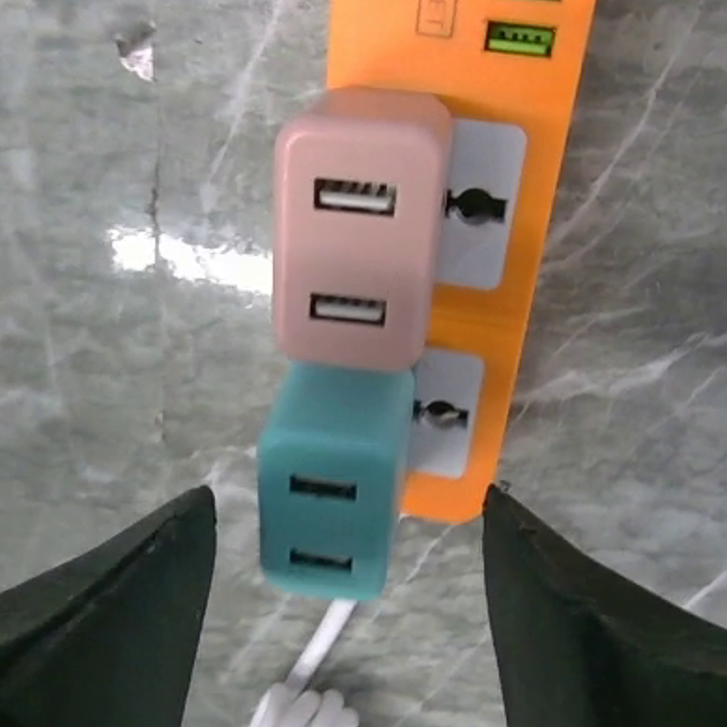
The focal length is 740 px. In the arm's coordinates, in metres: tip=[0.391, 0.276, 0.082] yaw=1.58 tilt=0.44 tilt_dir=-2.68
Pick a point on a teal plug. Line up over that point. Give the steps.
Teal plug: pixel (339, 428)
Where the gripper would land: (344, 508)
Offset right in the picture ≈ 0.001 m
Offset up in the picture ≈ 0.023 m
Picture right, in the arm's axes = (cos(yaw), sin(yaw)) = (cos(1.58), sin(1.58)) = (-0.009, 1.000)
Picture up, in the arm's axes = (-sin(yaw), cos(yaw)) = (-1.000, -0.009)
Move = offset right × picture right + offset up × picture up = 0.001 × (-0.009, 1.000) + 0.023 × (-1.000, -0.009) = (-0.023, 0.001) m
Target = tip + move = (0.391, 0.276) + (-0.023, 0.001) = (0.368, 0.277) m
Distance to move = √((-0.023)² + 0.001²) = 0.023 m
Lined up to begin with (within 0.02 m)? 0.023 ≥ 0.02, so no
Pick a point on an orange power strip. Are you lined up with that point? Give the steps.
Orange power strip: pixel (492, 42)
Where the gripper would land: (344, 508)
Offset right in the picture ≈ 0.022 m
Offset up in the picture ≈ 0.085 m
Picture right, in the arm's axes = (cos(yaw), sin(yaw)) = (cos(1.58), sin(1.58)) = (-0.009, 1.000)
Picture up, in the arm's axes = (-sin(yaw), cos(yaw)) = (-1.000, -0.009)
Move = offset right × picture right + offset up × picture up = 0.022 × (-0.009, 1.000) + 0.085 × (-1.000, -0.009) = (-0.085, 0.021) m
Target = tip + move = (0.391, 0.276) + (-0.085, 0.021) = (0.306, 0.297) m
Distance to move = √((-0.085)² + 0.021²) = 0.088 m
Lined up (within 0.02 m)? 0.088 ≥ 0.02, so no
